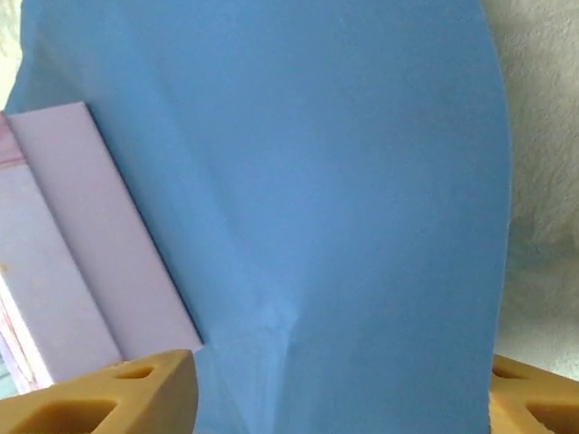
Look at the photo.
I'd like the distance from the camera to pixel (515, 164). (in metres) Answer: ~0.100 metres
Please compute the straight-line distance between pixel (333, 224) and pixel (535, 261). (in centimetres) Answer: ~6.1 centimetres
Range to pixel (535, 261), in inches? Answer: ~4.1 inches
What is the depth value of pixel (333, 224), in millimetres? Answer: ~148 millimetres
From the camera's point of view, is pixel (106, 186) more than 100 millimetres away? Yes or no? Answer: Yes
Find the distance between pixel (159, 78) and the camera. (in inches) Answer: ~7.7 inches
